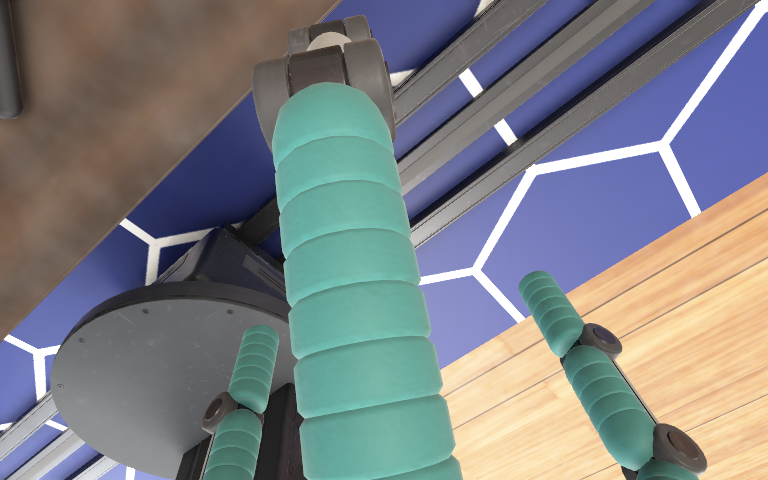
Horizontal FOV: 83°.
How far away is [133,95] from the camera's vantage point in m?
0.23

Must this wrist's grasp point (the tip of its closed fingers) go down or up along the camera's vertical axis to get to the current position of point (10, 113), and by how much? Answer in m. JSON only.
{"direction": "up", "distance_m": 0.065}

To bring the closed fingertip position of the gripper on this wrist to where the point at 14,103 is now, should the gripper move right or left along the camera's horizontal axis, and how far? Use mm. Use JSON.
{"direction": "left", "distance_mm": 183}

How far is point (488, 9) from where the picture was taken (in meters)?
0.60

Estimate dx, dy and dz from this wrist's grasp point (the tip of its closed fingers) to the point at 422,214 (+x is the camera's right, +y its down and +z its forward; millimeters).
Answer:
(69, -47, 598)

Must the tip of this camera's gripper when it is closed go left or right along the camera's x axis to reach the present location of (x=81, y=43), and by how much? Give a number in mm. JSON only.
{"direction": "left", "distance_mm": 148}

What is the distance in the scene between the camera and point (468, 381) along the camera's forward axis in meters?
1.07

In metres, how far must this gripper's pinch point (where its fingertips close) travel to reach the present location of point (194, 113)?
0.14

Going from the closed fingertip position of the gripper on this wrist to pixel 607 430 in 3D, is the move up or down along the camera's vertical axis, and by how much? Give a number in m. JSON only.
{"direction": "down", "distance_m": 0.056}

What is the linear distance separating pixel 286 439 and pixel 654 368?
3.178 ft

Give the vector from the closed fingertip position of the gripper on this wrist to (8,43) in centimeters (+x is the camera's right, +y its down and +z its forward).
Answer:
(-17.5, -9.3, 2.8)

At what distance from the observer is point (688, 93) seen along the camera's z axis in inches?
27.73

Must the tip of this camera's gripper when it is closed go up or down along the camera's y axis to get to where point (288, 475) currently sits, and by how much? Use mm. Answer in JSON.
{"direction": "down", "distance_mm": 295}

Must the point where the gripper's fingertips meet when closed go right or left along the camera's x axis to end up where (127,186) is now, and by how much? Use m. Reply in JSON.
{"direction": "left", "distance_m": 0.150}

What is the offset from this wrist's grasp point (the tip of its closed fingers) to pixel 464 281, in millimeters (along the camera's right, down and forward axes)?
(163, 82, 704)

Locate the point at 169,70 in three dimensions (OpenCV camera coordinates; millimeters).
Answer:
(-110, -87, 224)

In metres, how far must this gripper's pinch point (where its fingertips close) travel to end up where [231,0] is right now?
0.14

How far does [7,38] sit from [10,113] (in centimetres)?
3.6

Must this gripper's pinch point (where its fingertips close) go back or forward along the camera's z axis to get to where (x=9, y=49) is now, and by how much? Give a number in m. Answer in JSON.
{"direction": "forward", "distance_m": 0.029}
